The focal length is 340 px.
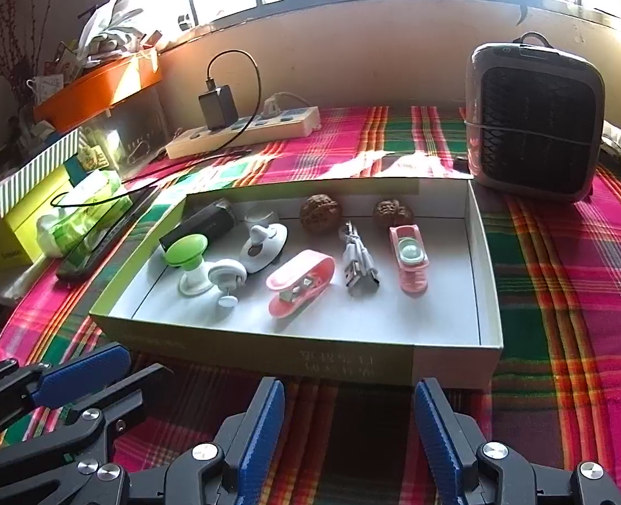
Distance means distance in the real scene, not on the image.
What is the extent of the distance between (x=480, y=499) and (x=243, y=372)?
0.465 ft

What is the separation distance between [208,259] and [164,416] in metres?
0.13

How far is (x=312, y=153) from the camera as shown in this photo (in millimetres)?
396

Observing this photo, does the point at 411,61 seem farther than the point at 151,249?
Yes

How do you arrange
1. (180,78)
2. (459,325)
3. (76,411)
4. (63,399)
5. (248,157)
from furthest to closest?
(180,78) → (248,157) → (459,325) → (63,399) → (76,411)

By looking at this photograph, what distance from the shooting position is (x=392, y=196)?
24.3 cm

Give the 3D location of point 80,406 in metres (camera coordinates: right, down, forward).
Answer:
(-0.088, 0.052, 0.095)

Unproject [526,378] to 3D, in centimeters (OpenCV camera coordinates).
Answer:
(10.6, 5.9, 13.3)

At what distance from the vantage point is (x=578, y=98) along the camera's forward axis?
0.17 m

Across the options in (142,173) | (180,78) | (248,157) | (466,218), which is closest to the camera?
(466,218)

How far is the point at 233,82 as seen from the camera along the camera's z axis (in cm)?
58.6

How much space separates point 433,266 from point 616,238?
17.1cm

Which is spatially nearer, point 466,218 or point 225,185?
point 466,218

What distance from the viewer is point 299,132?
44.6 centimetres

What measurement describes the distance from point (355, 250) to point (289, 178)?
0.545 feet

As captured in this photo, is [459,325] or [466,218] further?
[466,218]

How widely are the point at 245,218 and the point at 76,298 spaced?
7.66 inches

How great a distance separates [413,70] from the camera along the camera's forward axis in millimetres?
489

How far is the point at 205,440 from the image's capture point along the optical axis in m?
0.15

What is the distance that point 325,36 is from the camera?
1.629 feet

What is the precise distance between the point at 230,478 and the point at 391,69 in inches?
23.03

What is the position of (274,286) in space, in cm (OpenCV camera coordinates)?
(-2.0, 1.8, 18.4)

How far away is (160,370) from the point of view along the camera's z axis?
13.0cm
